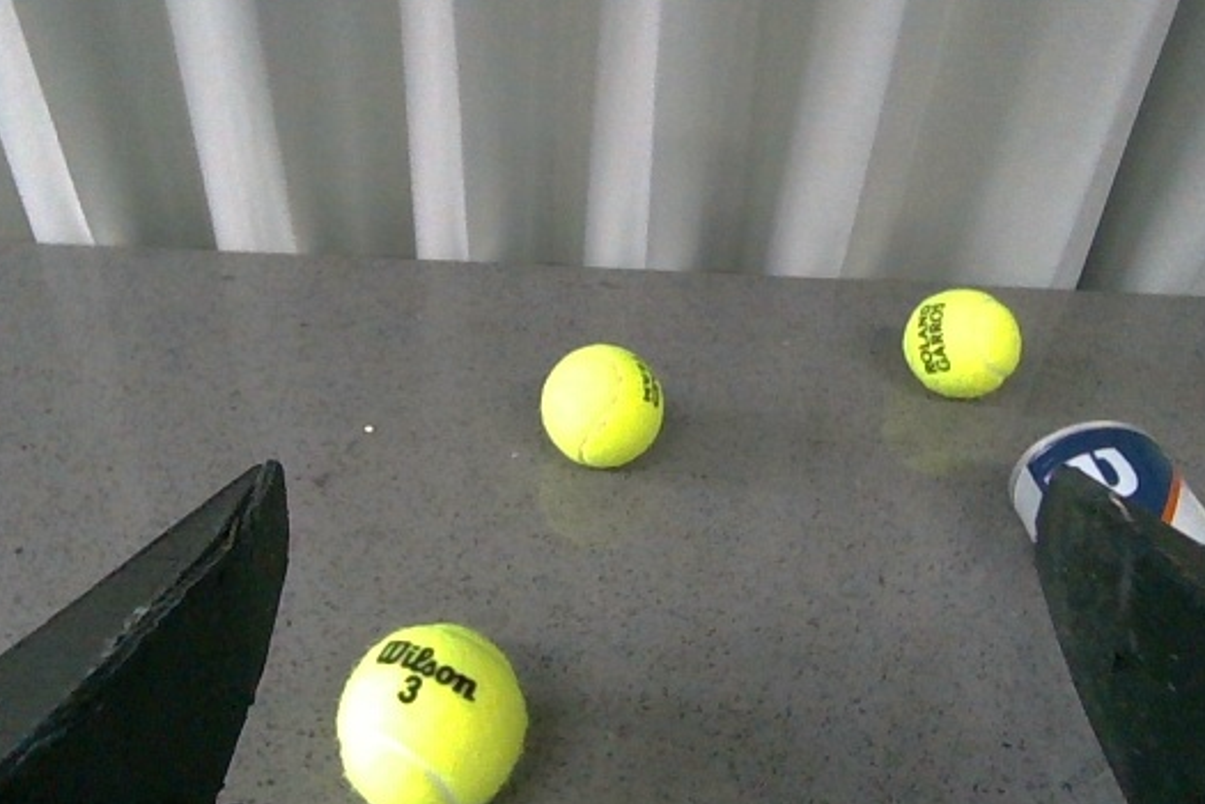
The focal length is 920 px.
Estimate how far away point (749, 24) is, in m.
0.632
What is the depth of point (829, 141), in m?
0.655
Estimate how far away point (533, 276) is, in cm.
69.4
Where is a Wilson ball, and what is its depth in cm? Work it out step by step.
Pixel: (430, 724)
Endpoints: (336, 724), (529, 724)
Span in the image = 529 - 336 = 193 px
Physical span: about 6.9 cm
Distance from the camera = focal length * physical span / span in the image = 920 * 6.9 / 193 = 32.9 cm
